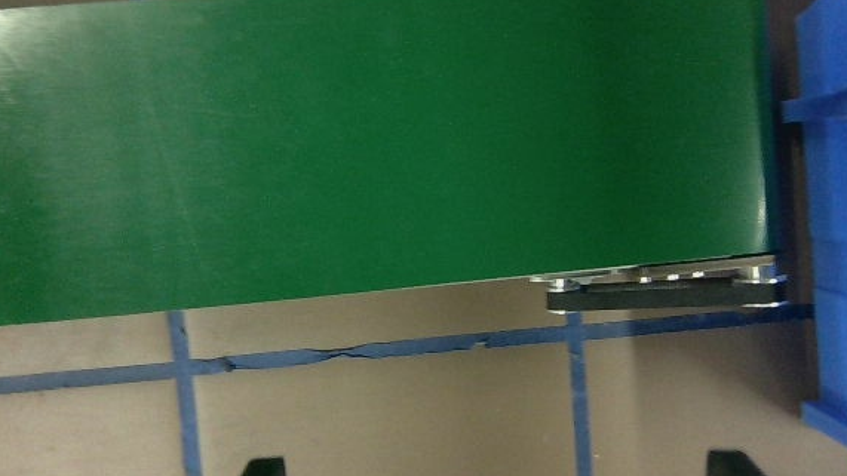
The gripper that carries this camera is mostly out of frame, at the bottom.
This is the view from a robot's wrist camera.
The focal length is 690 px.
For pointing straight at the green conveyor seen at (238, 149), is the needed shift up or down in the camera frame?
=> up
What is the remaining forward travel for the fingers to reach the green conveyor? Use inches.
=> 7.3 inches
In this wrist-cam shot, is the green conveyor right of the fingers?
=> no
